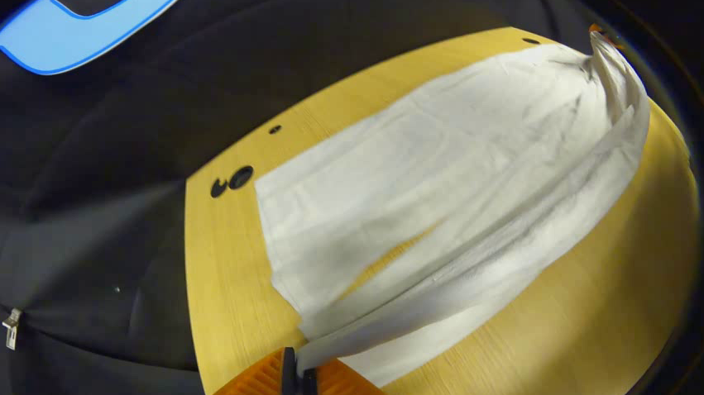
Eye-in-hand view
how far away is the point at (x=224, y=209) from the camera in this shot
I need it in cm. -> Approx. 39.3 cm
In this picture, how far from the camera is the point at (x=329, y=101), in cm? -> Approx. 49.3 cm
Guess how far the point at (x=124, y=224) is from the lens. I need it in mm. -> Approx. 399 mm
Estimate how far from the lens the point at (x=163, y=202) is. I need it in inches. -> Approx. 18.6 in
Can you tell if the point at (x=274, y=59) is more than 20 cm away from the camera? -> Yes
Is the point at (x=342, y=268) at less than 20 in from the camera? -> Yes
